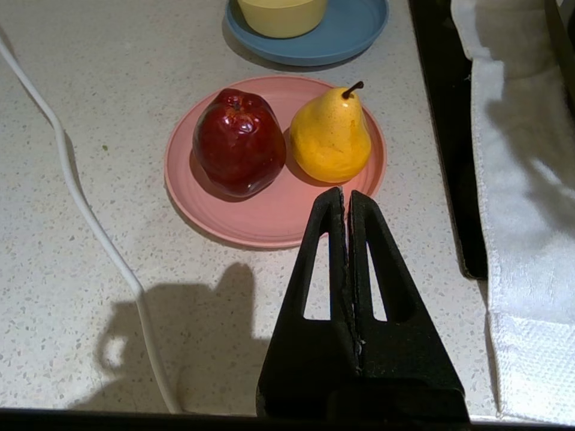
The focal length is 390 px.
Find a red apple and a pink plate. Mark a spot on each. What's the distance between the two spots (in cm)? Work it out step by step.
Red apple: pixel (238, 149), depth ≈ 28.8 cm
Pink plate: pixel (230, 221), depth ≈ 33.1 cm
Difference across the image ≈ 5.5 cm
Depth difference = 33.1 - 28.8 = 4.3 cm
Distance = √(difference across the image² + depth difference²) = √(5.5² + 4.3²) = 7.0 cm
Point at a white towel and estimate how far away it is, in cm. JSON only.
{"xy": [553, 251], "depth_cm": 31.5}
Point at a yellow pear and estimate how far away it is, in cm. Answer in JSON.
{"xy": [330, 134], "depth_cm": 30.3}
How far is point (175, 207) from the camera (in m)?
0.34
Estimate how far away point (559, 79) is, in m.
0.41
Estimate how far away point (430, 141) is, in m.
0.39
